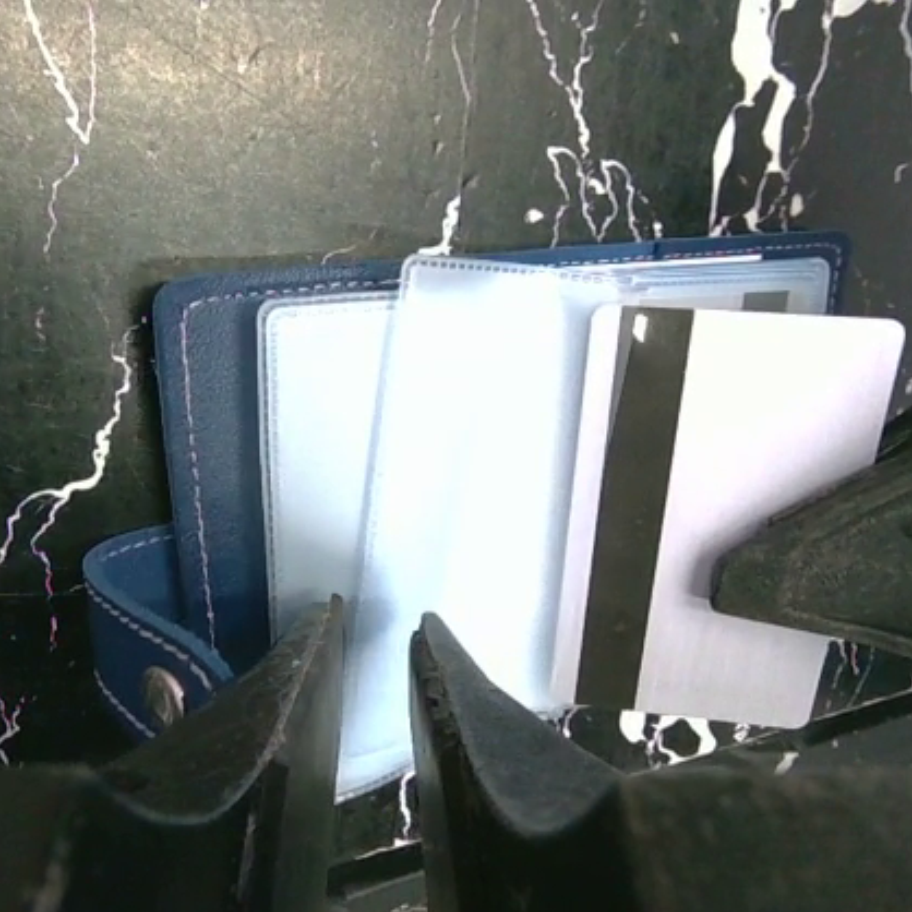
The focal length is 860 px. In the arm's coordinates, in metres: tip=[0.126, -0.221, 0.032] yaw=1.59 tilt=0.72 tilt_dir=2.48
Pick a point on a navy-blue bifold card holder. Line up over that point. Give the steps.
Navy-blue bifold card holder: pixel (177, 594)
Where the gripper would land: (342, 606)
Error right in the picture ≈ -0.030 m
Error up in the picture ≈ 0.008 m
Picture right, in the arm's axes = (cos(yaw), sin(yaw)) = (cos(1.59), sin(1.59)) = (-0.019, 1.000)
Picture up, in the arm's axes = (-sin(yaw), cos(yaw)) = (-1.000, -0.019)
Move = error right · picture right + error up · picture up = -0.030 · (-0.019, 1.000) + 0.008 · (-1.000, -0.019) = (-0.007, -0.030) m
Goal = tip + move = (0.126, -0.221) + (-0.007, -0.030) = (0.119, -0.251) m
Distance to move = √((-0.007)² + (-0.030)²) = 0.031 m
Lined up before moving (within 0.02 m)? 0.031 ≥ 0.02, so no
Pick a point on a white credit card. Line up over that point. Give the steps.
White credit card: pixel (721, 417)
Where the gripper would land: (342, 606)
Error right in the picture ≈ 0.069 m
Error up in the picture ≈ 0.033 m
Picture right, in the arm's axes = (cos(yaw), sin(yaw)) = (cos(1.59), sin(1.59)) = (-0.019, 1.000)
Picture up, in the arm's axes = (-sin(yaw), cos(yaw)) = (-1.000, -0.019)
Move = error right · picture right + error up · picture up = 0.069 · (-0.019, 1.000) + 0.033 · (-1.000, -0.019) = (-0.034, 0.068) m
Goal = tip + move = (0.126, -0.221) + (-0.034, 0.068) = (0.092, -0.153) m
Distance to move = √((-0.034)² + 0.068²) = 0.076 m
Lined up before moving (within 0.02 m)? 0.076 ≥ 0.02, so no
